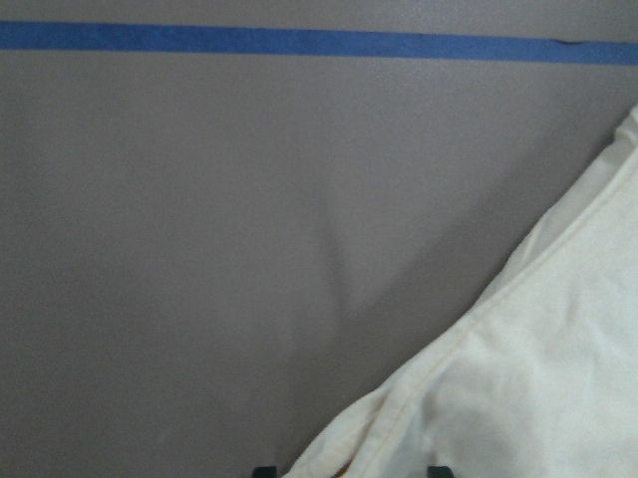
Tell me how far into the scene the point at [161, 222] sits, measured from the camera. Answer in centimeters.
approximately 15.6 cm
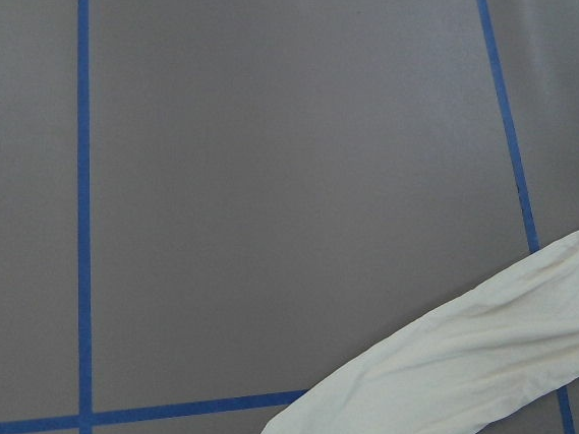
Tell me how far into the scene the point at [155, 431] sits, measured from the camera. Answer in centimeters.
approximately 36.9 cm
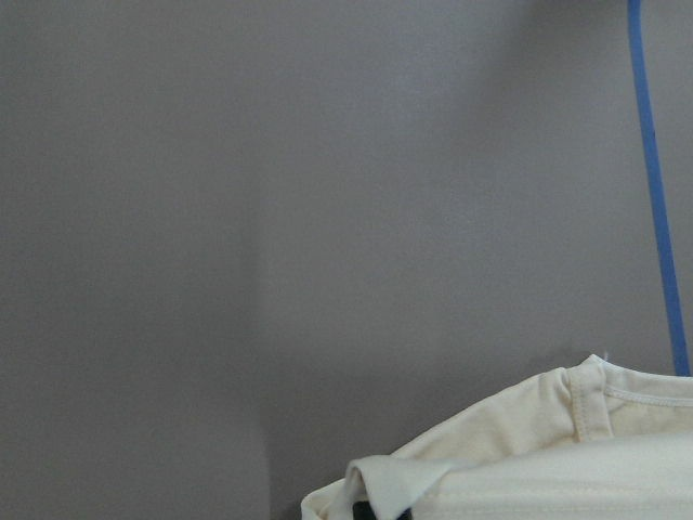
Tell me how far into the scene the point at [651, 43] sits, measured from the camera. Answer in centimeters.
approximately 32.7 cm
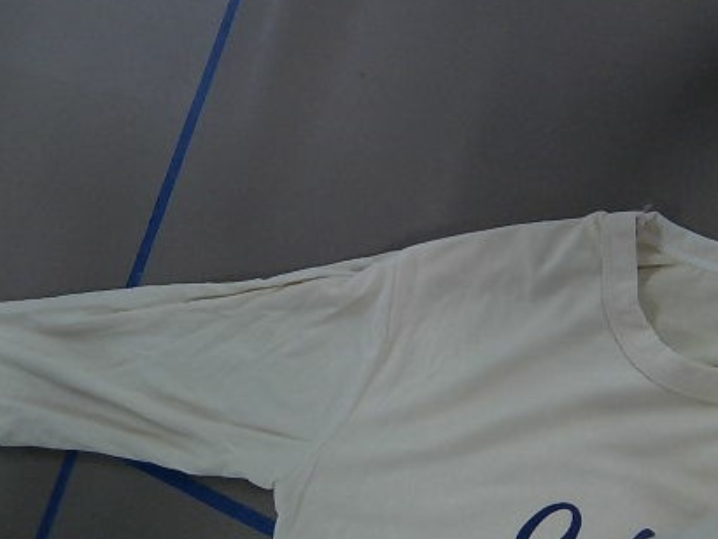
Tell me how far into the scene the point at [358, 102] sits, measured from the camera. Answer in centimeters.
approximately 51.7 cm
